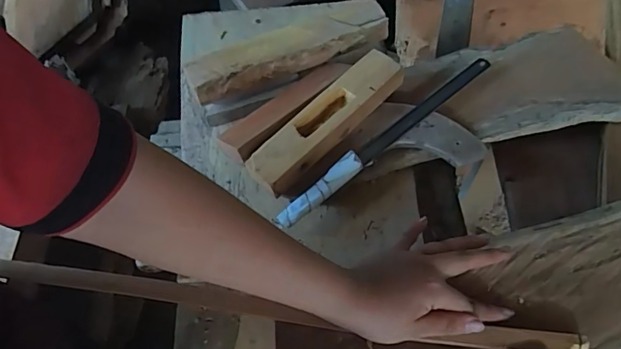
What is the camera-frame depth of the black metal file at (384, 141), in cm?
52.0
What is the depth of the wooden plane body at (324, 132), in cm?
51.9
